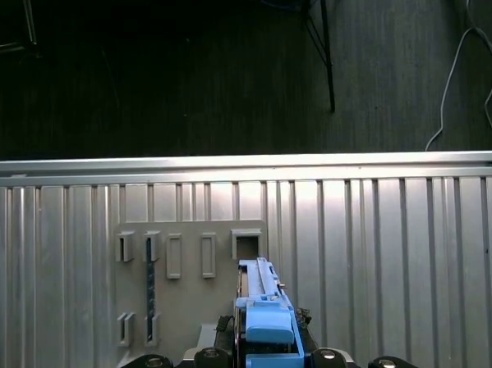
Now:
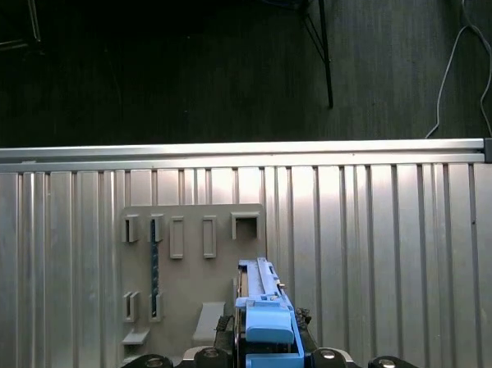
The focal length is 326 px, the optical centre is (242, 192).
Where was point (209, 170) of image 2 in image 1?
[208, 184]
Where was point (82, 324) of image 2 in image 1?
[75, 346]
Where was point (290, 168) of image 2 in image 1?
[293, 182]
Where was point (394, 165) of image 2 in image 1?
[403, 179]
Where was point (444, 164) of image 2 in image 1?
[455, 178]
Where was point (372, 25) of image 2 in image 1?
[375, 28]
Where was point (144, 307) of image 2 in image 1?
[140, 330]
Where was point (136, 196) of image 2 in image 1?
[131, 212]
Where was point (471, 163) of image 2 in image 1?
[483, 177]
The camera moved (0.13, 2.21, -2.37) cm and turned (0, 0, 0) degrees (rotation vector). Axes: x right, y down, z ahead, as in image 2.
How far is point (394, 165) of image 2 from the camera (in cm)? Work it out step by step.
In image 1: (403, 179)
Lens distortion: small
With the camera's turn undone = (403, 179) rotated by (0, 0, 0) degrees = (403, 179)
Shift in y = 179 − 165 = 14 px
Pixels from centre = 179 − 192 = -13 px
Depth = (focal length × move down − pixels from centre × move ahead) ÷ shift = (326 × 2.21 − (-13) × (-2.37)) ÷ 14 = (720.46 − 30.81) ÷ 14 = 689.65 ÷ 14 = 49.3 cm
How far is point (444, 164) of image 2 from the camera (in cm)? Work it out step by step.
In image 1: (455, 178)
Lens distortion: small
With the camera's turn undone = (455, 178) rotated by (0, 0, 0) degrees = (455, 178)
Shift in y = 178 − 164 = 14 px
Pixels from centre = 178 − 192 = -14 px
Depth = (focal length × move down − pixels from centre × move ahead) ÷ shift = (326 × 2.21 − (-14) × (-2.37)) ÷ 14 = (720.46 − 33.18) ÷ 14 = 687.28 ÷ 14 = 49.1 cm
